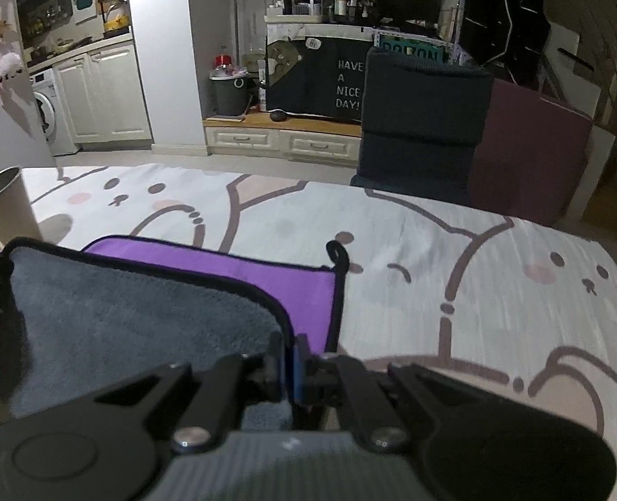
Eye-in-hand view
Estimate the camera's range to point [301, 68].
Depth: 169 centimetres.
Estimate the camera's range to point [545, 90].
Depth: 130 centimetres.
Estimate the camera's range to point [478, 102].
Depth: 80 centimetres.
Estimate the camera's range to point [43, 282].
Depth: 21 centimetres.
